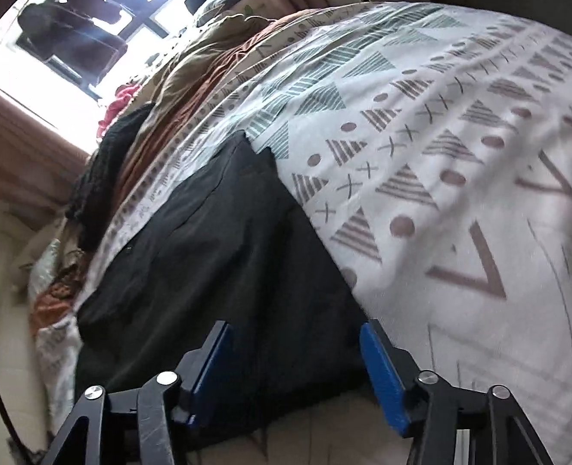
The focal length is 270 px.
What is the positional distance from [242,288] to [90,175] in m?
0.95

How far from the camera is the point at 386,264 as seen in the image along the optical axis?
0.468ft

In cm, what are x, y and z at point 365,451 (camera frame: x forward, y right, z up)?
(9.6, 4.0, -11.0)

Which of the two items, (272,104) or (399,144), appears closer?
(399,144)

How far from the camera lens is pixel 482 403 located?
0.05 m

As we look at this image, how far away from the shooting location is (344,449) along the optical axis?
103 mm

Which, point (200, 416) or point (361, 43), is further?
point (361, 43)

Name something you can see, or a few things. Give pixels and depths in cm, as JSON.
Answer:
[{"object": "hem", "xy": [291, 397], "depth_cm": 12.7}]

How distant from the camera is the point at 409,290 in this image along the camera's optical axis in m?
0.13

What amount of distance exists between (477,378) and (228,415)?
0.14m

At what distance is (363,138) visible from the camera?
20.7cm

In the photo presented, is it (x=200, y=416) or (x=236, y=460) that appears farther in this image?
(x=236, y=460)

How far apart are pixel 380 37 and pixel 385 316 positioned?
389 mm

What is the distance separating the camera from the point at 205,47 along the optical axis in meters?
0.76

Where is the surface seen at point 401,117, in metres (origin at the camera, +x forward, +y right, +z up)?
(0.190, 0.093, 0.097)

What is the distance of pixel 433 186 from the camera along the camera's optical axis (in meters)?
0.14

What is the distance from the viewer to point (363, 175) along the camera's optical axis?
188 millimetres

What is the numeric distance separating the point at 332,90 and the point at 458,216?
0.23m
